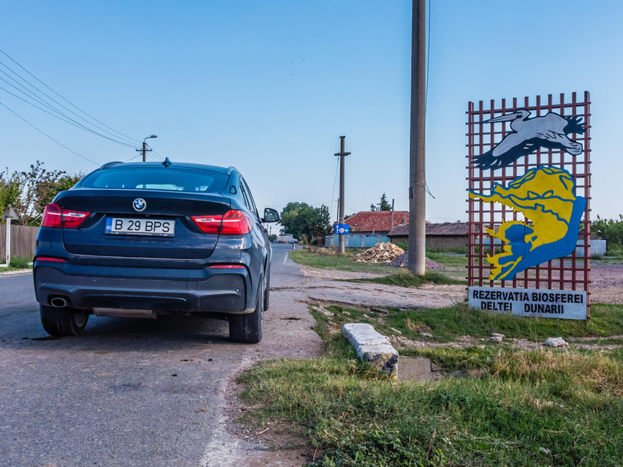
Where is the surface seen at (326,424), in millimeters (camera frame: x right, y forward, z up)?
(80, 2679, -999)

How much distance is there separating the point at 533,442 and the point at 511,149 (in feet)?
21.7

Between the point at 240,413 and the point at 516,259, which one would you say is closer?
the point at 240,413

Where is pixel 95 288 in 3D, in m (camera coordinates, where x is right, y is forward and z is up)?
(-1.77, 4.23, -0.45)

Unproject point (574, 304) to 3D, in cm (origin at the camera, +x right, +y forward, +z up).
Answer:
(411, 795, -110)

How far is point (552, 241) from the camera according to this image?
807 cm

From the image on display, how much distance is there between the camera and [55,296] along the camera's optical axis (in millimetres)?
4306

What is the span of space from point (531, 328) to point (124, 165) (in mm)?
6134

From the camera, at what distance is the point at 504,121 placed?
855cm

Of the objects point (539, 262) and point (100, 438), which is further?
point (539, 262)

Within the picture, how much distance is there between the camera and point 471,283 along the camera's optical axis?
8.80 metres

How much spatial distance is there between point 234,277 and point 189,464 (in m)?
2.05

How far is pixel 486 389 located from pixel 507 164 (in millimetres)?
5738

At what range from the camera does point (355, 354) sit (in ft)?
14.8

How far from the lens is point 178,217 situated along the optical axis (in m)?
4.30

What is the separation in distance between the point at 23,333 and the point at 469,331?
18.8 ft

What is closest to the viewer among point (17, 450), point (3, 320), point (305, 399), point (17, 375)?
point (17, 450)

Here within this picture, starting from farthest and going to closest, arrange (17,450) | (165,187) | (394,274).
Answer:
1. (394,274)
2. (165,187)
3. (17,450)

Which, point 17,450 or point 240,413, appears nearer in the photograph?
point 17,450

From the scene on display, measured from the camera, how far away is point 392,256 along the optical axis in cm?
3222

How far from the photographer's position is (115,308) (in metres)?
4.34

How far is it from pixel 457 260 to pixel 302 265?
624 inches

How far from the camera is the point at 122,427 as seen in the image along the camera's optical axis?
2.82m
